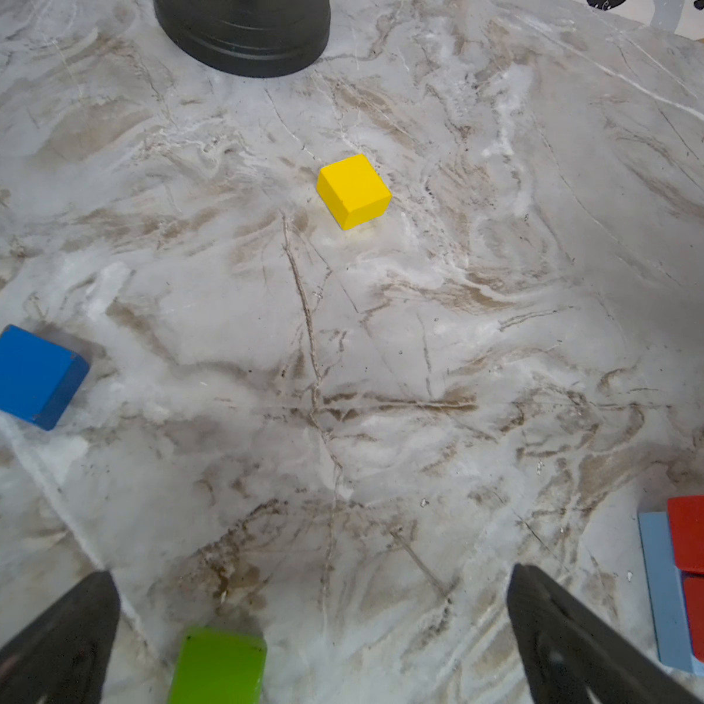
Prompt: After rotating this photo by 180 degrees, is the lime-green wood block at column 218, row 664 to the right or left of the blue cube at column 24, row 376?
A. left
B. right
Response: A.

Prompt: From the viewpoint of someone facing the lens, which side is the lime-green wood block at column 218, row 664 on when compared to the blue cube at column 24, row 376, left or right?
A. left
B. right
Response: A.

